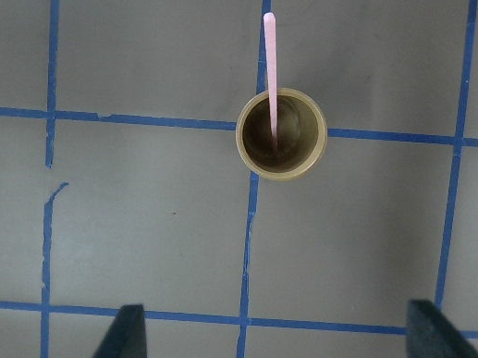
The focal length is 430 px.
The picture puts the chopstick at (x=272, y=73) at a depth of 0.339m.
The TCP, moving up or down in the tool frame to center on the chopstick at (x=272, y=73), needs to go 0.102m up.
